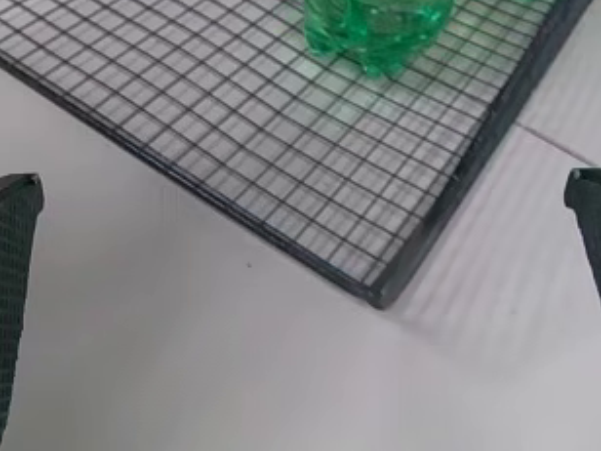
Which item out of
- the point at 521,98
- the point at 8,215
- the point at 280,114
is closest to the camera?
the point at 8,215

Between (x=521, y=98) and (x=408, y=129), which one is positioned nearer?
(x=521, y=98)

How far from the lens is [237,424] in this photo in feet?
0.732

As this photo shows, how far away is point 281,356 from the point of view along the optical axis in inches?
9.46

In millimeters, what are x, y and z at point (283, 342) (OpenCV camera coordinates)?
(-6, 36, 243)

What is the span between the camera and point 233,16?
1.109 feet

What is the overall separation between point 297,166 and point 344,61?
0.072 metres

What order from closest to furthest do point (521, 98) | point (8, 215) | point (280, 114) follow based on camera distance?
point (8, 215)
point (521, 98)
point (280, 114)

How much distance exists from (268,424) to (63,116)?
0.132 m

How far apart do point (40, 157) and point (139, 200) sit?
0.125 feet

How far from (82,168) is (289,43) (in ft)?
0.395

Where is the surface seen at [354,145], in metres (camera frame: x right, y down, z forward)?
(0.021, -0.032, 0.307)

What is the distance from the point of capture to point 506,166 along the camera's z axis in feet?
1.047

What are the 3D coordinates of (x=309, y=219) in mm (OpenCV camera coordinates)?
(3, -3, 277)

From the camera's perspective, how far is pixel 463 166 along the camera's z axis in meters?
0.196

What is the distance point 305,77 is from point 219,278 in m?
0.113

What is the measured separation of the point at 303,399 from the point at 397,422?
0.094ft

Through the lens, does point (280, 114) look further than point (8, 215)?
Yes

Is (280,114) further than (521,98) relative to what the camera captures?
Yes

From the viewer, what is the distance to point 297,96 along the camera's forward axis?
316 millimetres

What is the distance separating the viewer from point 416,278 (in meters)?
0.272

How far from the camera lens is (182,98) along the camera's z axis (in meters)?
0.297

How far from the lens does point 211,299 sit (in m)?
0.244
